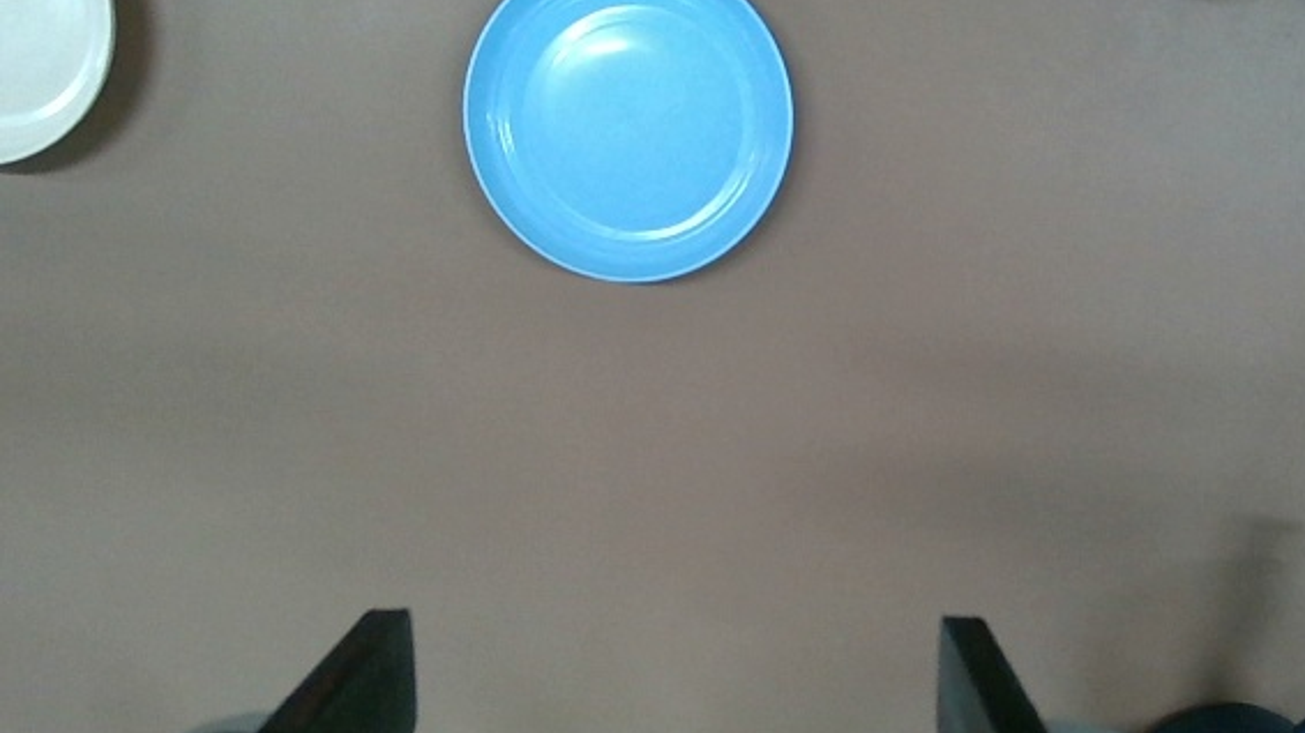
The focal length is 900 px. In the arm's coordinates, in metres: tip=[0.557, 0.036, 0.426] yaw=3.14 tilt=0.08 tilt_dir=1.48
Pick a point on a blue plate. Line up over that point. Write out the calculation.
Blue plate: at (628, 107)
Where the gripper would land: (725, 275)
Gap right in the image ≈ -0.058 m
Gap up in the image ≈ 0.108 m
Image right, in the arm's axes = (cos(yaw), sin(yaw)) = (cos(3.14), sin(3.14)) = (-1.000, 0.002)
Image up, in the arm's axes = (-sin(yaw), cos(yaw)) = (-0.002, -1.000)
Move = gap right × image right + gap up × image up = -0.058 × (-1.000, 0.002) + 0.108 × (-0.002, -1.000) = (0.058, -0.108) m
New position = tip + move = (0.557, 0.036) + (0.058, -0.108) = (0.615, -0.072) m
Distance to move = √(0.058² + (-0.108)²) = 0.123 m
Lined up to begin with (within 0.02 m)? 0.123 ≥ 0.02, so no
